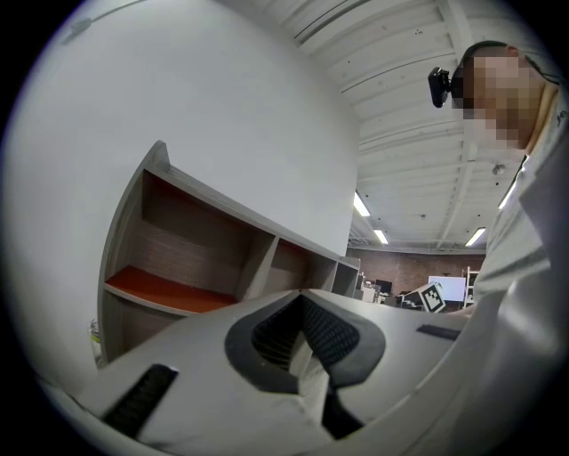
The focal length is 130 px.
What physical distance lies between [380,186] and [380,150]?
2.532ft

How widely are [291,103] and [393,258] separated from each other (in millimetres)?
5294

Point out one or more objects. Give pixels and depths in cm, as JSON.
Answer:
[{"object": "shelf", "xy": [177, 259], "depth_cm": 27.7}]

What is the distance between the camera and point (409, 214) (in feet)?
7.661

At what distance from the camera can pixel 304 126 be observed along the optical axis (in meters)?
0.590

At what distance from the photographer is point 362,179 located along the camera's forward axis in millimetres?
2027

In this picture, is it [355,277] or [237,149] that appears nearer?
[237,149]

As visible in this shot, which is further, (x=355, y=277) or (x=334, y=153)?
(x=334, y=153)

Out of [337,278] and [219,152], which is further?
[337,278]

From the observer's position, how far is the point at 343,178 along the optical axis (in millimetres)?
830

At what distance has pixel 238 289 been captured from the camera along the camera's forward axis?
0.350 meters

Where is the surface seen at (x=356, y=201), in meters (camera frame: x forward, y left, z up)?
(2.042, -1.111, 0.396)

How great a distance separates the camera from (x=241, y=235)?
15.45 inches

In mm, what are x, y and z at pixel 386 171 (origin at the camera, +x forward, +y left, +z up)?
(1705, -1484, 832)

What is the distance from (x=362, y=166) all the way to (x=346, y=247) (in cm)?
161.7

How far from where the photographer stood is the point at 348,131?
95.3cm

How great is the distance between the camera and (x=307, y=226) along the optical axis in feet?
1.956

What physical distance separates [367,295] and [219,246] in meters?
2.672
